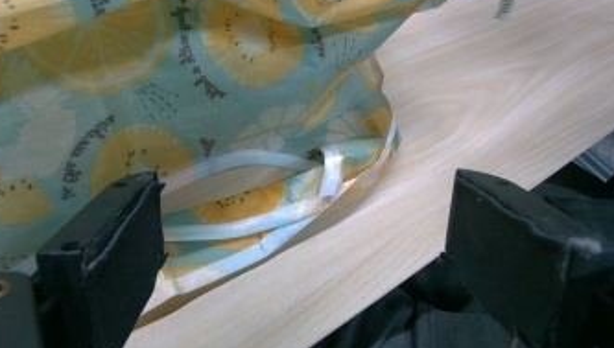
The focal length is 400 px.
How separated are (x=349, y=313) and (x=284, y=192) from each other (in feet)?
0.20

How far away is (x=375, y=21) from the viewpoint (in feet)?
0.56

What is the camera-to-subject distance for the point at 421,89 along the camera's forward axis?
9.92 inches

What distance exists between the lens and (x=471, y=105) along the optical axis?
25.4cm

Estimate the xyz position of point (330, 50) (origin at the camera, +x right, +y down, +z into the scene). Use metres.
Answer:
(0.010, -0.053, 0.170)

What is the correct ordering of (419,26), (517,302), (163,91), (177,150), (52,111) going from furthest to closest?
(419,26) → (177,150) → (163,91) → (52,111) → (517,302)

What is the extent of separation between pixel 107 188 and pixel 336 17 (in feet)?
0.38

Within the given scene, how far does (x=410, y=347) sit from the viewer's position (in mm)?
222

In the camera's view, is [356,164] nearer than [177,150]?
No

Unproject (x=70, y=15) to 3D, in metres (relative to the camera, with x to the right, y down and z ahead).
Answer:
(-0.061, -0.041, 0.097)

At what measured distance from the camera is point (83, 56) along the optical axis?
114 mm

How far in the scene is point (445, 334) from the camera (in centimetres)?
22.9

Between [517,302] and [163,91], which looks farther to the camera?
[163,91]

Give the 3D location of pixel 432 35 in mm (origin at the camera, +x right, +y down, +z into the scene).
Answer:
(88, -98, 286)

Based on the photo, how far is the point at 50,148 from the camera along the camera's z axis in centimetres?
12.1

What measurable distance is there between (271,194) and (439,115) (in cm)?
12.0

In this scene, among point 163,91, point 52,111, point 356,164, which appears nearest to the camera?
point 52,111

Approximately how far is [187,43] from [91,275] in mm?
95

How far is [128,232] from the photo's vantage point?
0.245ft

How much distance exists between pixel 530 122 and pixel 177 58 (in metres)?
0.22

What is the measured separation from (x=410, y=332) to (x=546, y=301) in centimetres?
17.2

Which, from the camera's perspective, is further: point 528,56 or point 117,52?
point 528,56

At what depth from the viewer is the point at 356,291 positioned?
17.3 cm
